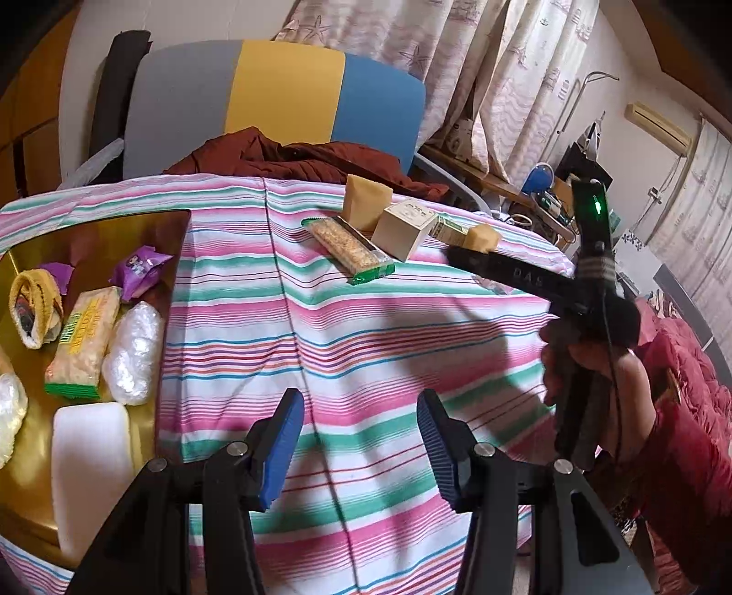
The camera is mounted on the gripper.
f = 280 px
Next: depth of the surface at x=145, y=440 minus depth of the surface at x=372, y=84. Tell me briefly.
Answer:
Approximately -65.8 centimetres.
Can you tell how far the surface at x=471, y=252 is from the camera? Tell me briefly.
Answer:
I'd say 19.8 centimetres.
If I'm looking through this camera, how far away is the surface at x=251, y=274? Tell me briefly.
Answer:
Around 24.4 centimetres.
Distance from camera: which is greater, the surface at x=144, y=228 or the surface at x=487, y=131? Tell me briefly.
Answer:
Probably the surface at x=487, y=131.
